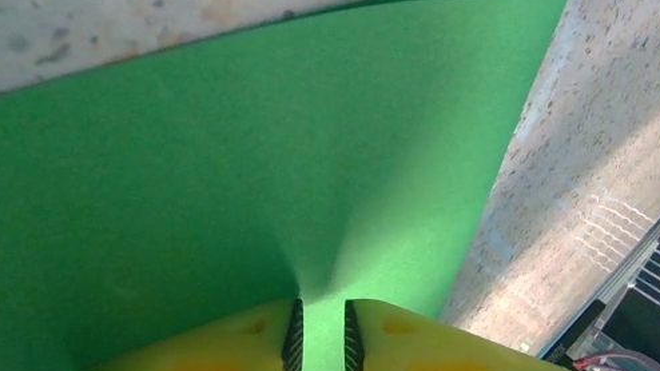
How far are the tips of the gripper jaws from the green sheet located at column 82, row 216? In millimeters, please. 54
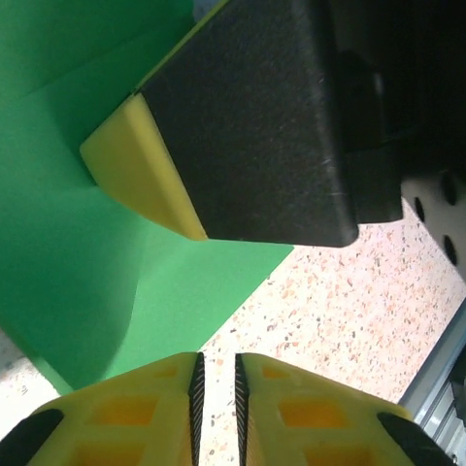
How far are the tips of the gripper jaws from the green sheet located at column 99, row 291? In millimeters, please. 44
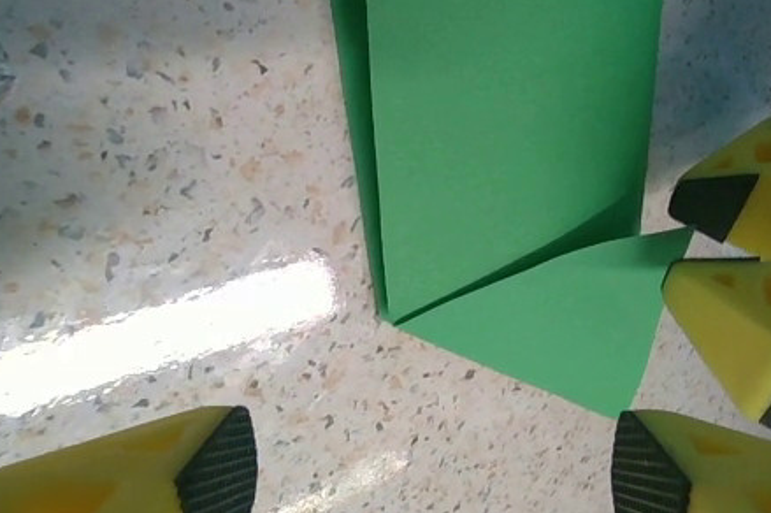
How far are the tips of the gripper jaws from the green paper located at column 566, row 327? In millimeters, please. 115
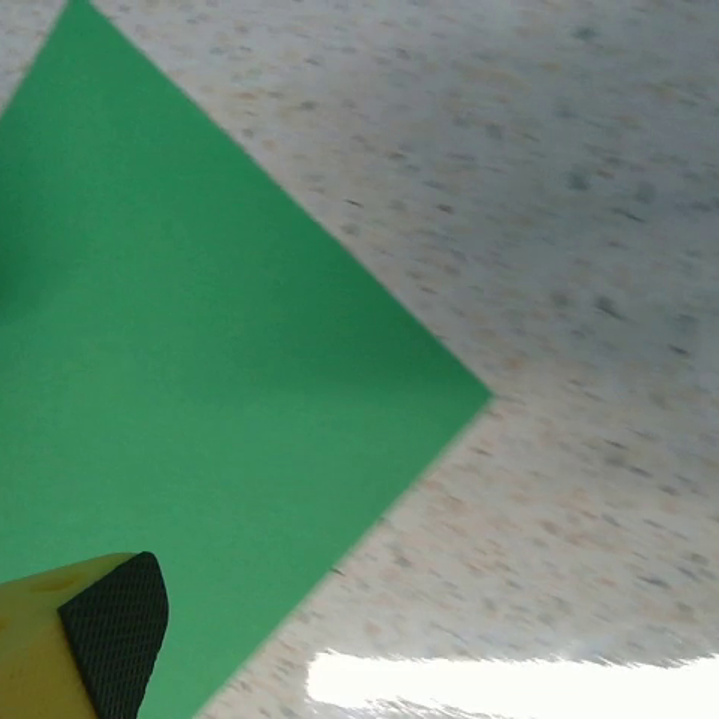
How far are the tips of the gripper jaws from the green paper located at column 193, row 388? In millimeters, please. 121
